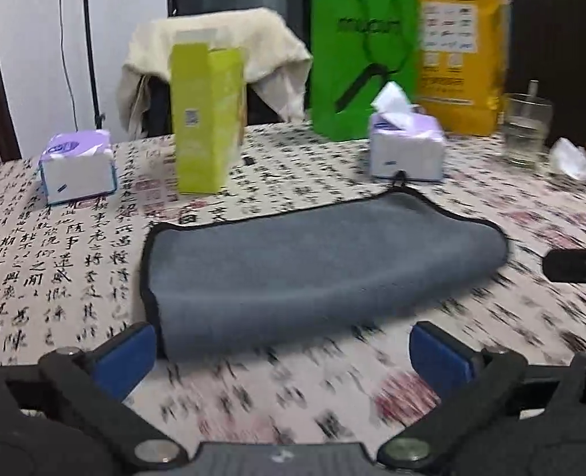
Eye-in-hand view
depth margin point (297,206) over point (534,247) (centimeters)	9.2
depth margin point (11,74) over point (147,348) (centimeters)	98.1
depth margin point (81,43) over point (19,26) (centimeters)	33.3
